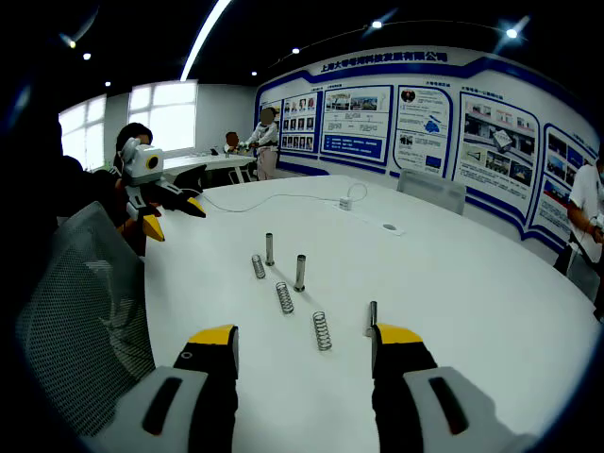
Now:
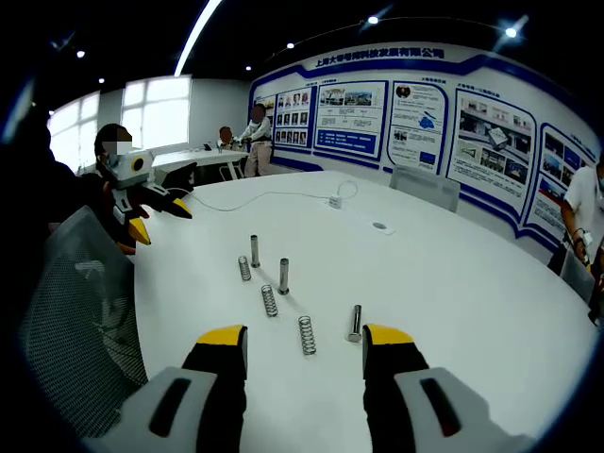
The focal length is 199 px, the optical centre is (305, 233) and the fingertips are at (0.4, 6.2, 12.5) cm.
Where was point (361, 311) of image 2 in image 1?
[377, 307]
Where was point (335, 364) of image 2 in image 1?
[349, 361]
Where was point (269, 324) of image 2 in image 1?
[284, 320]
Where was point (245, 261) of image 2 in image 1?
[259, 260]
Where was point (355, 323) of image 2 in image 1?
[371, 318]
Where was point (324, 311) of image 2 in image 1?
[339, 308]
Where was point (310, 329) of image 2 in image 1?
[324, 325]
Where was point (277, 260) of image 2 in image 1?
[294, 257]
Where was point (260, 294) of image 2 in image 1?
[275, 292]
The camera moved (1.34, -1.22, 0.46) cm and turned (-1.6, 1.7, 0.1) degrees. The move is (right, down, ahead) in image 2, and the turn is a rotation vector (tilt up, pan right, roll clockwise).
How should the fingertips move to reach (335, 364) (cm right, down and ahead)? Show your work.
Same point in image 1: (349, 361)
Lens distortion: too large to triangulate
Depth by eye: about 18.9 cm
Right of the camera: about 3.4 cm
Down from the camera: about 14.9 cm
From the fingertips = (right, down, depth) - fingertips = (3.4, 14.9, 18.9) - (0.4, 6.2, 12.5) = (3.0, 8.7, 6.4) cm
Would closing now pinch that exact spot? no
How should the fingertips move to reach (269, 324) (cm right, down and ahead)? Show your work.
Same point in image 1: (284, 320)
Lens distortion: too large to triangulate
Depth by eye: about 23.5 cm
Right of the camera: about -4.7 cm
Down from the camera: about 11.6 cm
From the fingertips = (right, down, depth) - fingertips = (-4.7, 11.6, 23.5) - (0.4, 6.2, 12.5) = (-5.1, 5.4, 11.0) cm
Would closing now pinch that exact spot? no
